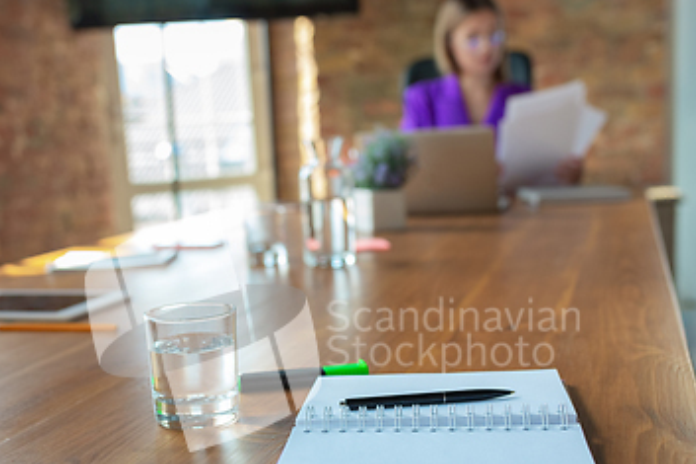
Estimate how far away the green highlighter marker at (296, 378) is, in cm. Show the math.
Edges: (240, 384), (368, 369)
True size across the view ≈ 12.7 cm
Size in pixels = √((368 − 240)² + (384 − 369)²) = 129 px
Focal length ≈ 860 px
Distance = focal length × true size / size in pixels = 860 × 12.7 / 129 = 84.7 cm
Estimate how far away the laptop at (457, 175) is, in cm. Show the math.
Edges: (403, 186), (498, 186)
True size across the view ≈ 25.8 cm
Size in pixels = 498 − 403 = 95 px
Distance = focal length × true size / size in pixels = 860 × 25.8 / 95 = 233.6 cm
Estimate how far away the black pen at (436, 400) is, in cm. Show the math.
Edges: (339, 403), (512, 393)
True size across the view ≈ 14.6 cm
Size in pixels = √((512 − 339)² + (403 − 393)²) = 173 px
Distance = focal length × true size / size in pixels = 860 × 14.6 / 173 = 72.6 cm
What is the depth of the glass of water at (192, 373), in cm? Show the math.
Edges: (192, 302), (192, 427)
True size across the view ≈ 10.6 cm
Size in pixels = 427 − 302 = 125 px
Distance = focal length × true size / size in pixels = 860 × 10.6 / 125 = 72.9 cm
